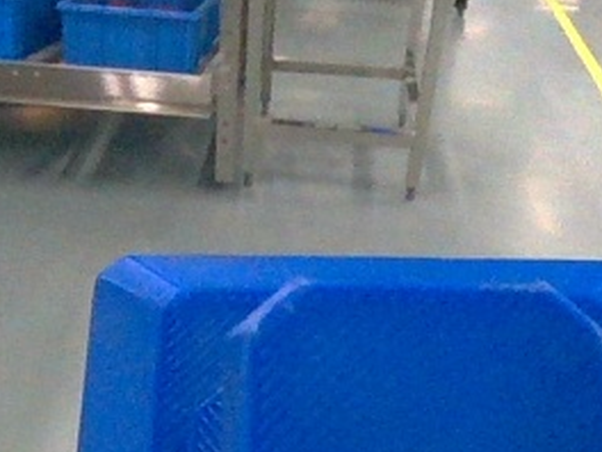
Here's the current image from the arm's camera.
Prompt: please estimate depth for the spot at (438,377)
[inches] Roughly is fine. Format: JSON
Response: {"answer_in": 3}

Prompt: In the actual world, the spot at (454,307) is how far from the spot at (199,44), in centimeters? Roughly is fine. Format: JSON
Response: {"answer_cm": 239}

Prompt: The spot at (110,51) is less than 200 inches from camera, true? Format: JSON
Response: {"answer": true}

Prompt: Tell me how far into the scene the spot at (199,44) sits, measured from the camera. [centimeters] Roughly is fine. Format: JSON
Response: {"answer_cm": 240}

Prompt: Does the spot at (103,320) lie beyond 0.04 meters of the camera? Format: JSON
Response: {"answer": true}

